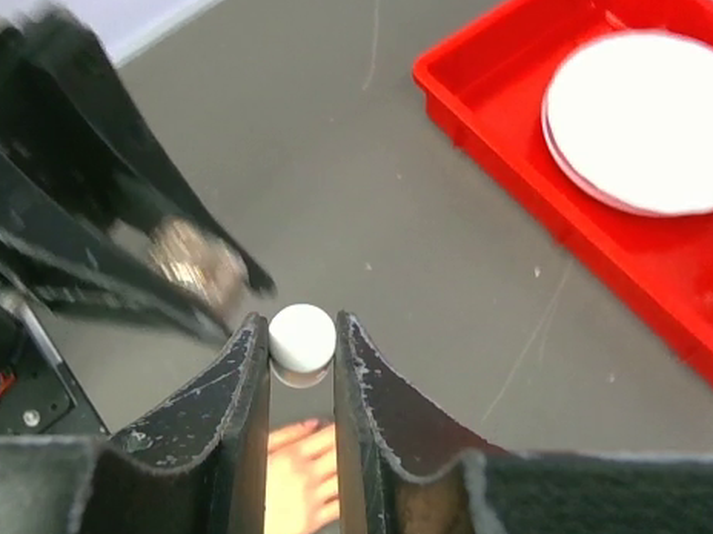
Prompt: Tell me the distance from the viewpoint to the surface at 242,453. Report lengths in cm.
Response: 7.2 cm

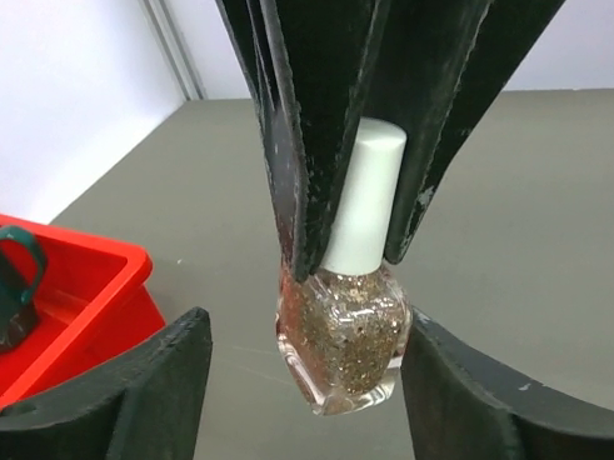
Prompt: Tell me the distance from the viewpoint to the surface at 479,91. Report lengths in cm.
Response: 9.0 cm

